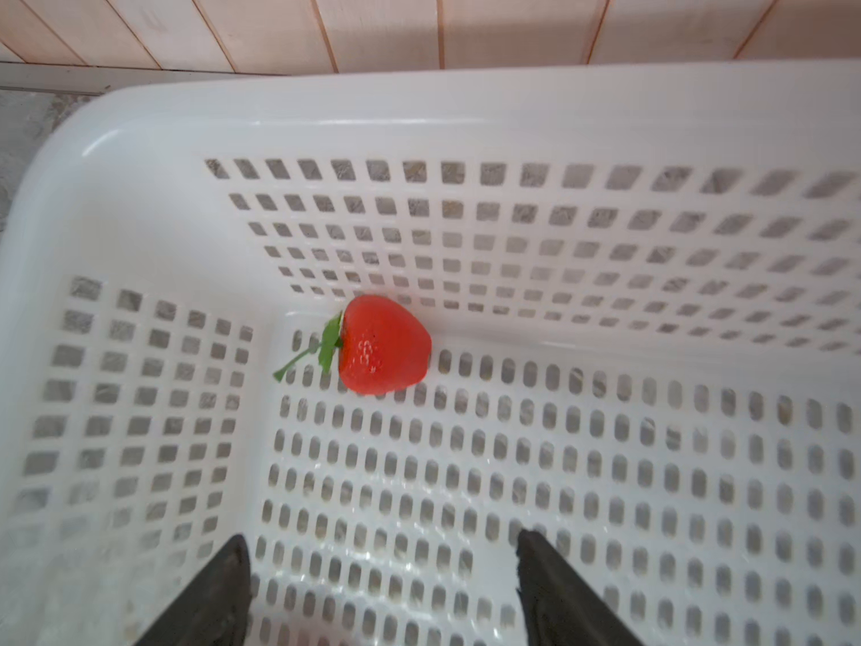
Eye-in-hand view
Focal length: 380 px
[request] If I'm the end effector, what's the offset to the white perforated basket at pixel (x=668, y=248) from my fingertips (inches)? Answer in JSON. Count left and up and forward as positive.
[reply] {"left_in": -3.3, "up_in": 2.3, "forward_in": 2.0}
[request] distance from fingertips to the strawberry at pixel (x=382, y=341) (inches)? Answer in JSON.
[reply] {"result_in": 3.0}
